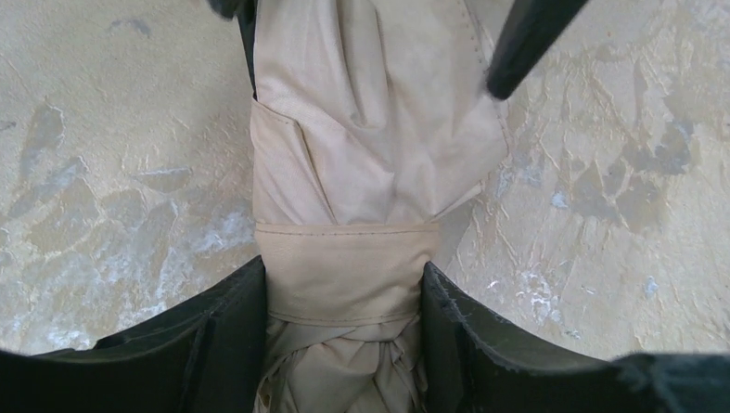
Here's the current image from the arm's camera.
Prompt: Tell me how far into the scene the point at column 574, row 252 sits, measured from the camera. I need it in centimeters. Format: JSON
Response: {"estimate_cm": 17.6}

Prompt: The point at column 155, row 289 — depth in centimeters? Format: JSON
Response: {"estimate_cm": 15.1}

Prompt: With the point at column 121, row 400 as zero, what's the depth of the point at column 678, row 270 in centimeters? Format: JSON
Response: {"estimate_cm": 12.6}

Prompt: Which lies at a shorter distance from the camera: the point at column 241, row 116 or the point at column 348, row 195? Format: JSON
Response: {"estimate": "point at column 348, row 195"}

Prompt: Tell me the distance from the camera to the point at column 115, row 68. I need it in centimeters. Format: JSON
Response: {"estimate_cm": 17.2}

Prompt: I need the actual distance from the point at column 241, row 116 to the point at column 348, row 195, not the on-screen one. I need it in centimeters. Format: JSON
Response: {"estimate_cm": 8.6}

